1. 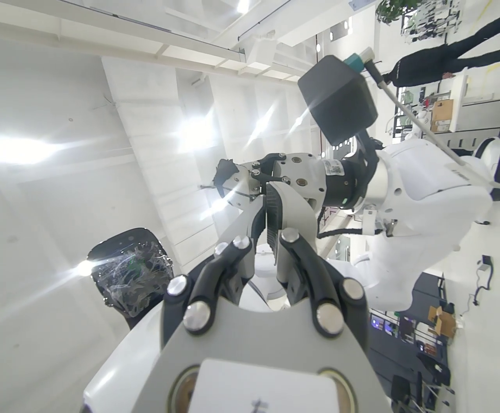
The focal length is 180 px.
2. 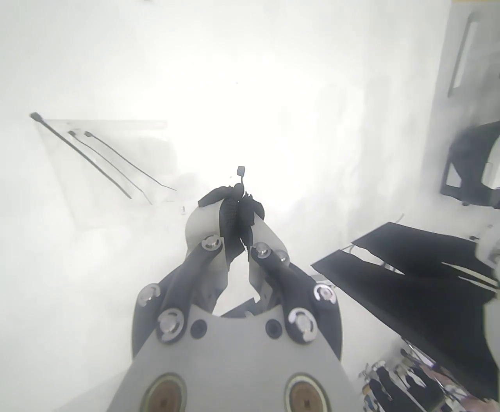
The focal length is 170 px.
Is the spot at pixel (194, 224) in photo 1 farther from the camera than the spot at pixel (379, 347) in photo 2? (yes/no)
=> yes
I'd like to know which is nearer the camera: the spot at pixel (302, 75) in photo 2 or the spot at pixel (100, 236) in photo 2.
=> the spot at pixel (100, 236) in photo 2
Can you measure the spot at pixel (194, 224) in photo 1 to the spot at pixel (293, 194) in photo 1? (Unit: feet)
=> 21.8 feet
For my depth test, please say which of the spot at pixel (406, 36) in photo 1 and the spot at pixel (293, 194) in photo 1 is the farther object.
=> the spot at pixel (406, 36) in photo 1
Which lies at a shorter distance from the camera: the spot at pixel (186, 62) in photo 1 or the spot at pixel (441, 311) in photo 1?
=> the spot at pixel (441, 311) in photo 1
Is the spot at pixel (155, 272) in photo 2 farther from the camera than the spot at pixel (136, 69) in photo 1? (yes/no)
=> no
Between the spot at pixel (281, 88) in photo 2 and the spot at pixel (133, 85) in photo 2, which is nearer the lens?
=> the spot at pixel (133, 85) in photo 2
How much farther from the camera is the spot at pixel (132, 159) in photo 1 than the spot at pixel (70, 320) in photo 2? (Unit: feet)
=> 14.5 feet
